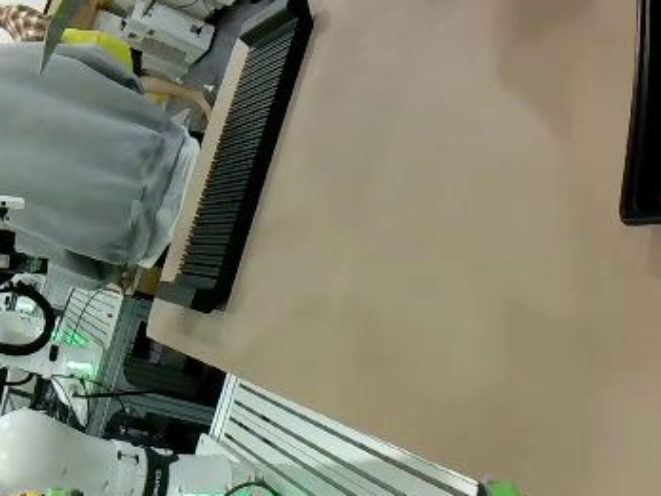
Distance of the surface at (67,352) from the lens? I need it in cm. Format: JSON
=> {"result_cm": 207.4}
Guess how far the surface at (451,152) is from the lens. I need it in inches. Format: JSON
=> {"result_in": 23.9}
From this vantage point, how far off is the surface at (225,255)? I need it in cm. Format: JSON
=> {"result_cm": 91.3}
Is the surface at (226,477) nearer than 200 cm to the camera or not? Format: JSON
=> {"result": true}
